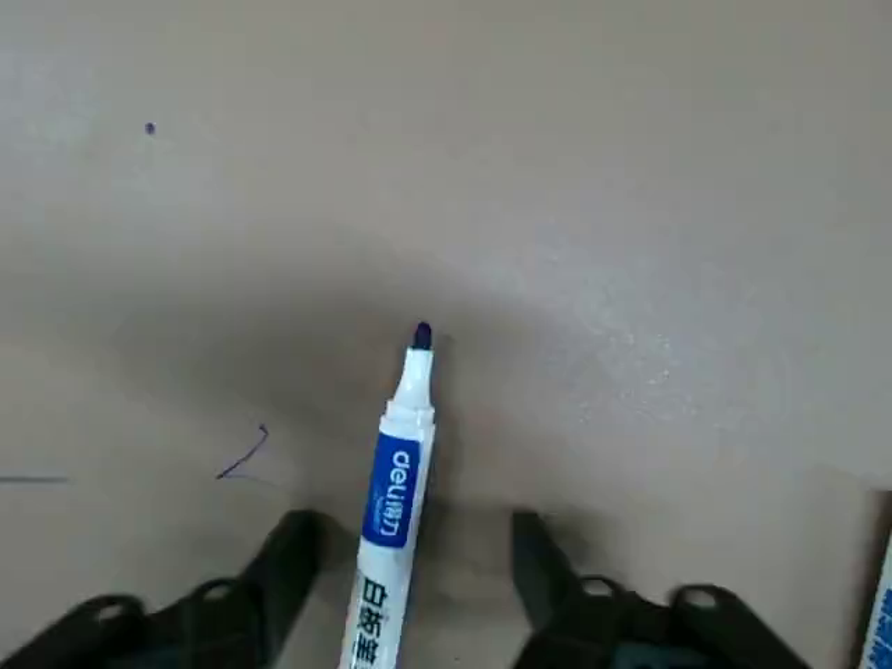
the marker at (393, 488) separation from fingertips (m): 0.02
